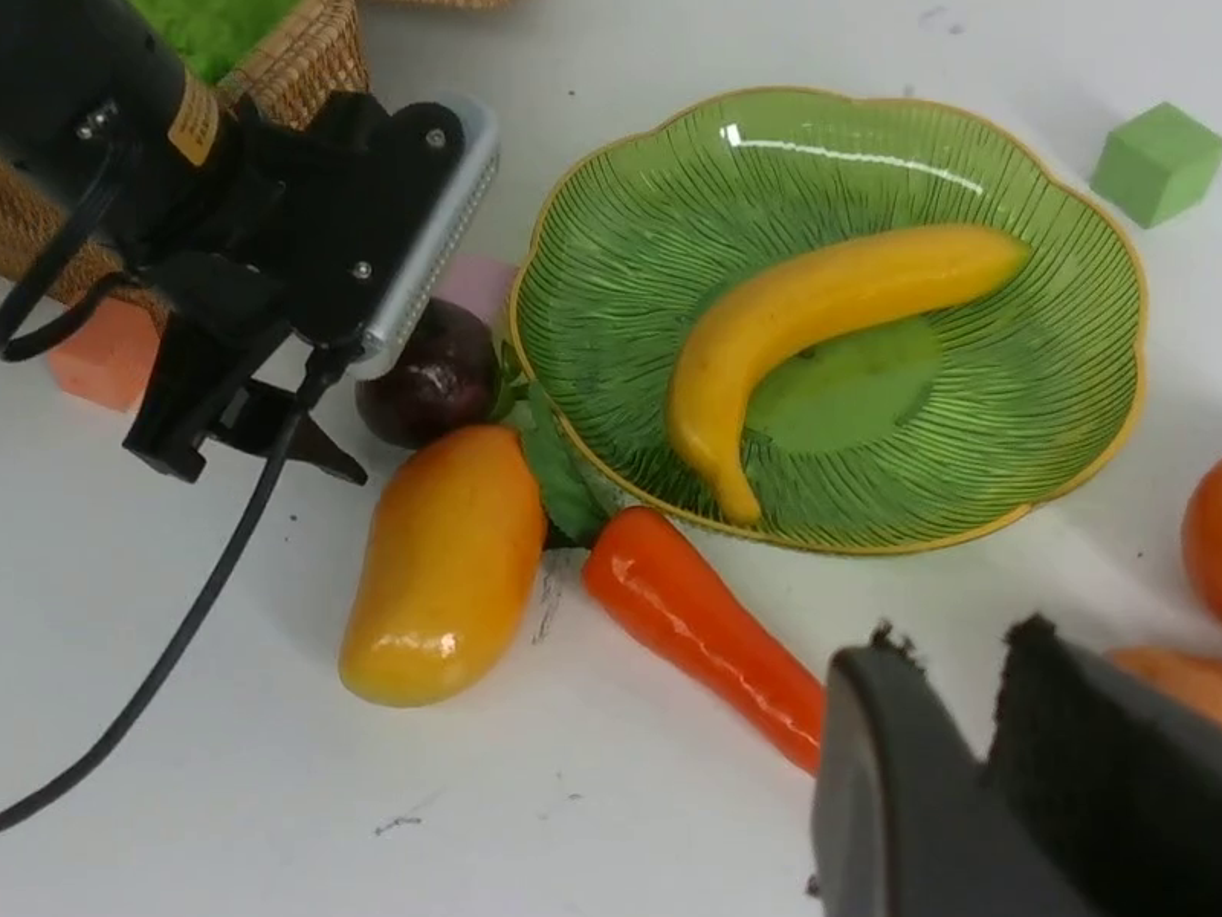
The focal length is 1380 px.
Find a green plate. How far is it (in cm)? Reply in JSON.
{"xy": [947, 416], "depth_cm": 56.7}
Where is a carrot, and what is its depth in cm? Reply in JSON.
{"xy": [656, 584], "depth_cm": 50.1}
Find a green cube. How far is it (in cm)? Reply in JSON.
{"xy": [1157, 168], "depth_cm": 59.4}
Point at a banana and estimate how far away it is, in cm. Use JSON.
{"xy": [906, 271], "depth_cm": 55.2}
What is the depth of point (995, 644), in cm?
51.0
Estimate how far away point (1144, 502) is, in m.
0.54
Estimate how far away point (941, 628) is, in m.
0.52
